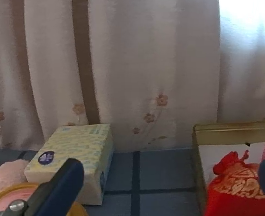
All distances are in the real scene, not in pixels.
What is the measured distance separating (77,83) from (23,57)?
0.108 meters

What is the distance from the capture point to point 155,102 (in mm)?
325

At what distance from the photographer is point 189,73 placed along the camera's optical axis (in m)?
0.299

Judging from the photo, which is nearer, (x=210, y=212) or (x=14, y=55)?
(x=210, y=212)

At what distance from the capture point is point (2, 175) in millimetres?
234

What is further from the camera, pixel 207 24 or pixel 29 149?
pixel 29 149

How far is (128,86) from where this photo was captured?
31.7 cm

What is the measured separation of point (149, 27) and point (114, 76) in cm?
8.8

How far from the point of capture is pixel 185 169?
0.962 ft

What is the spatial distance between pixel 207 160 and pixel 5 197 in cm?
26.5

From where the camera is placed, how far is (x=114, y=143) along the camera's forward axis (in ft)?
1.183

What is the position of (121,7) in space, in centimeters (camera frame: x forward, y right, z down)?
(27.0, -1.9, -13.8)

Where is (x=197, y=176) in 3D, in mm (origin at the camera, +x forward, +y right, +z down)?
(235, 76, 83)

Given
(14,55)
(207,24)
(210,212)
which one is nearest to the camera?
(210,212)

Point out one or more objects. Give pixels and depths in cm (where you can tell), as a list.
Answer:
- yellow tissue box (73, 157)
- curtain (142, 19): 27.4 cm
- red embroidered pouch (232, 192): 12.9 cm
- open gold tin tray (245, 126): 31.3 cm
- pink puff (4, 175): 23.4 cm

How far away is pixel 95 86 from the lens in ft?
1.057

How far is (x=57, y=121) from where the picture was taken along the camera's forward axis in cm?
34.3

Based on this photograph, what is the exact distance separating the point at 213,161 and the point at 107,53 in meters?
0.218
